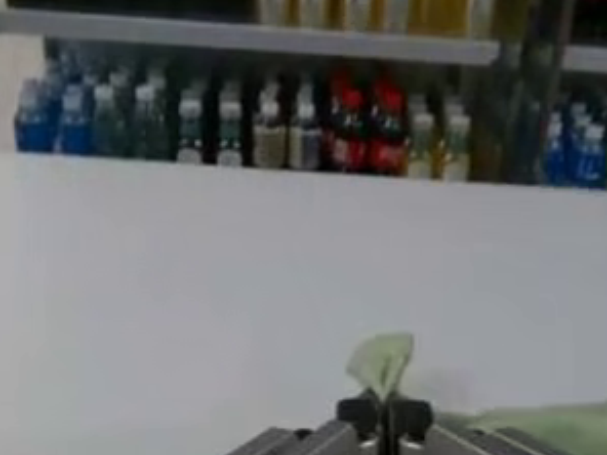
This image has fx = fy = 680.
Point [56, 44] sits 1.521 meters from the camera.
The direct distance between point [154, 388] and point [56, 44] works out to 1.412 meters.
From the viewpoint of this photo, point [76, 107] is 1.268 meters away.
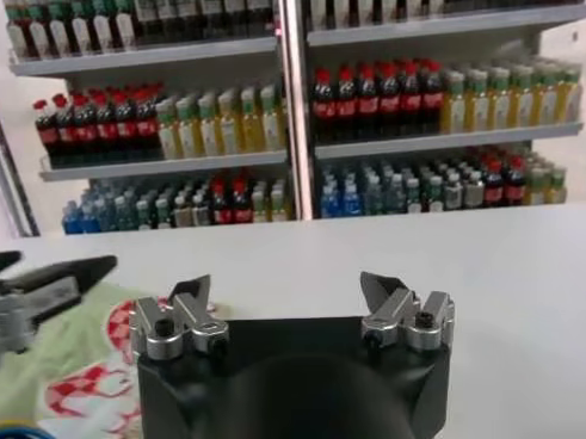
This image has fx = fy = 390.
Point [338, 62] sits 1.521 meters from the camera.
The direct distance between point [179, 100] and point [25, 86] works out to 1.152 meters.
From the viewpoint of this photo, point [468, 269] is 0.452 meters away.
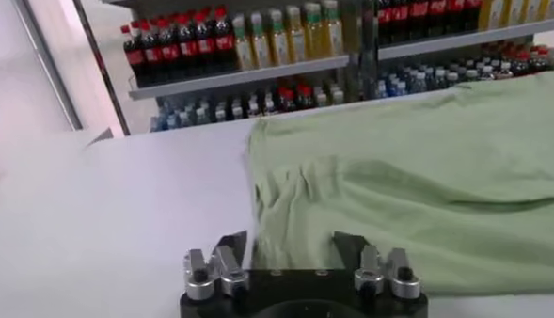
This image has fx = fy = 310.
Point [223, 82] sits 1.238 meters from the camera.
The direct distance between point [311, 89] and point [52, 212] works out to 1.233 meters.
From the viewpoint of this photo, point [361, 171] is 0.317 meters away.
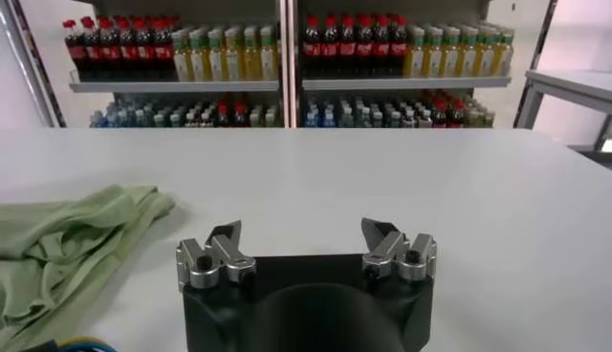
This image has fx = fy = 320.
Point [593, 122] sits 2.162 meters from the camera.
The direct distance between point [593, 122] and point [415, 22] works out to 1.619 meters.
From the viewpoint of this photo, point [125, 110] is 1.541 meters away.
